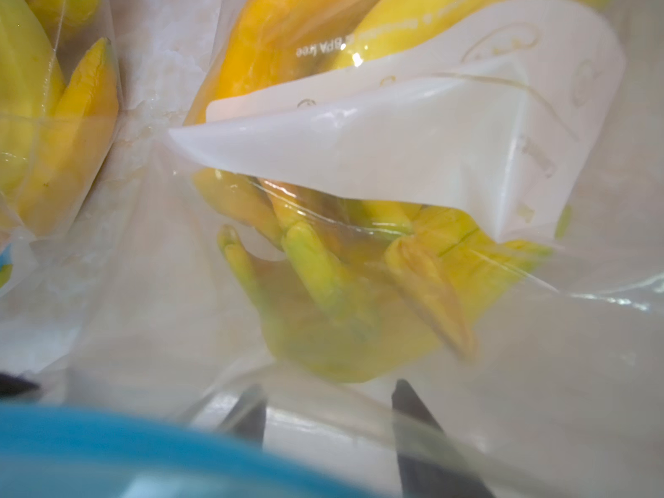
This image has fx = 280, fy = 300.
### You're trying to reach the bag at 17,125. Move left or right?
Pretty sure it's left.

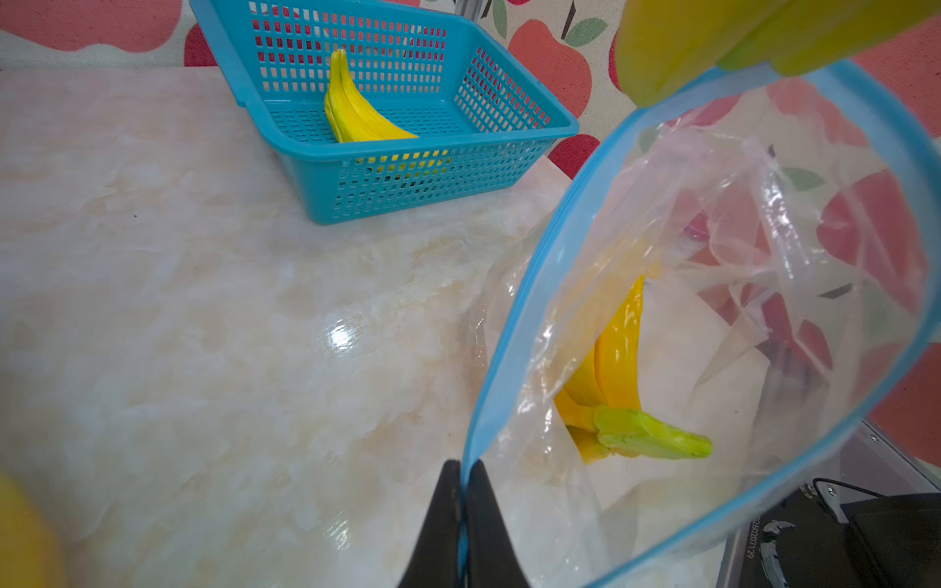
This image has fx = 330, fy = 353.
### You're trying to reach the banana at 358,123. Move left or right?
Pretty sure it's left.

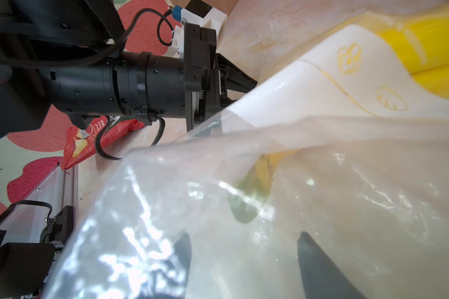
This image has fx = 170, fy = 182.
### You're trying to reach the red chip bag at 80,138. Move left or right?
Pretty sure it's left.

